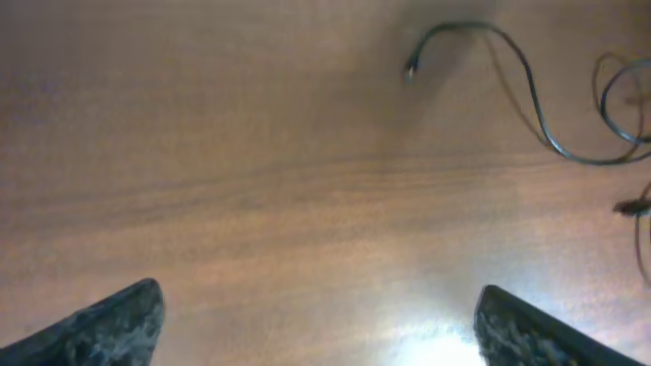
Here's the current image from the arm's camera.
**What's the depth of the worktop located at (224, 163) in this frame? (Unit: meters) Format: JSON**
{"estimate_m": 0.387}

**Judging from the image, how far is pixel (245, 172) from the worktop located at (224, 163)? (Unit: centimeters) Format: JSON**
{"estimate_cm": 2.7}

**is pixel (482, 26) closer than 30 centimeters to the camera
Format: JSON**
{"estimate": false}

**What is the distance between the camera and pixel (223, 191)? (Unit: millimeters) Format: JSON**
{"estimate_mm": 381}

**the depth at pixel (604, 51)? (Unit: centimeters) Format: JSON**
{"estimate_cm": 54.0}

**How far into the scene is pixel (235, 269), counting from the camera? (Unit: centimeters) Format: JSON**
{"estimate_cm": 36.7}

